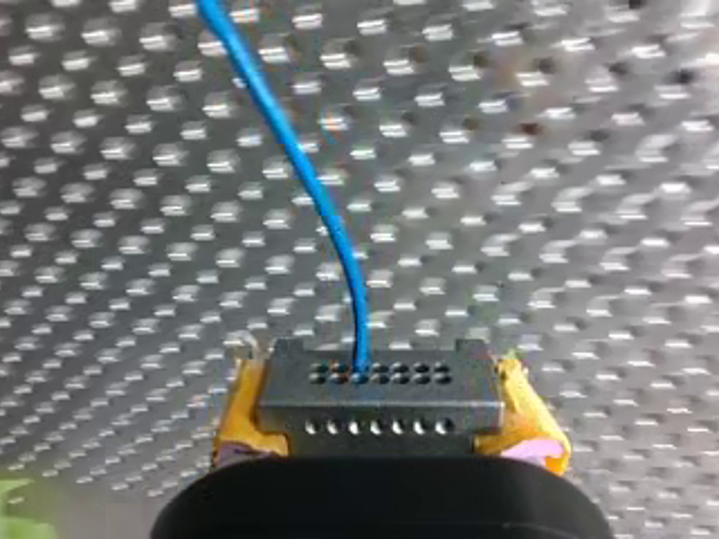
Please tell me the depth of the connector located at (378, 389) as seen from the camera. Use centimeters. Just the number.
11.5
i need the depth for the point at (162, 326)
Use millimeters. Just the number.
290
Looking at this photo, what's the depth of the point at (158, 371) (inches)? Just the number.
12.0
